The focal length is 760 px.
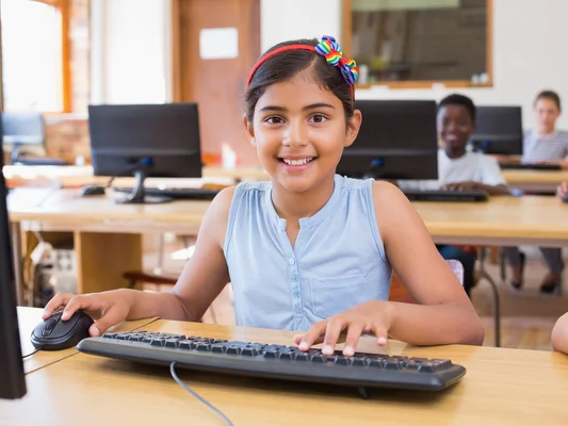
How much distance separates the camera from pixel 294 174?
1.25 metres

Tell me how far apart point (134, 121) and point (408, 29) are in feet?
12.2

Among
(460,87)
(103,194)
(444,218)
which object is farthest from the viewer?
(460,87)

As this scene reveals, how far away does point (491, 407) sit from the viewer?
2.63ft

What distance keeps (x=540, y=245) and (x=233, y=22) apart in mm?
5049

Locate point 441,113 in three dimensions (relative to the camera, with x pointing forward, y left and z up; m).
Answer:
(3.79, -0.79, 0.50)

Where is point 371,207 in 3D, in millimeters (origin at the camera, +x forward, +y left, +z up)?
(1318, -151, 10)

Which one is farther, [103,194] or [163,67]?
[163,67]

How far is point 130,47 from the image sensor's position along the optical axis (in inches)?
270

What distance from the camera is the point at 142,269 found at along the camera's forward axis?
3238 millimetres

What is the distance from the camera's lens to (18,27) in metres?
6.31

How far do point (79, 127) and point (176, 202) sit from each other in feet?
13.4

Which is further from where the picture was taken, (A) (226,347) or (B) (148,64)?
(B) (148,64)

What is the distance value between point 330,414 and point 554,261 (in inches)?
157

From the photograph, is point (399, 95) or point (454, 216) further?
point (399, 95)

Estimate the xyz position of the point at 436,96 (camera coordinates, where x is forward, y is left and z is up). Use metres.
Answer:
(6.07, -1.22, 0.93)

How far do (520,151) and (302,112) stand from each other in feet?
11.0

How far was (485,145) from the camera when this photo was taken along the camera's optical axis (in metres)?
4.36

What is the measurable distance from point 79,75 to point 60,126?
55cm

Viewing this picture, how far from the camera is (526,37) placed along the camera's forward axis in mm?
5910

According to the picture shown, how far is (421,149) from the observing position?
2.71 metres

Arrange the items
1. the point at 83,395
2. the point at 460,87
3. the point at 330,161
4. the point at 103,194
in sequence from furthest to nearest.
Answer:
the point at 460,87
the point at 103,194
the point at 330,161
the point at 83,395

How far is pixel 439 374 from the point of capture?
0.81 metres
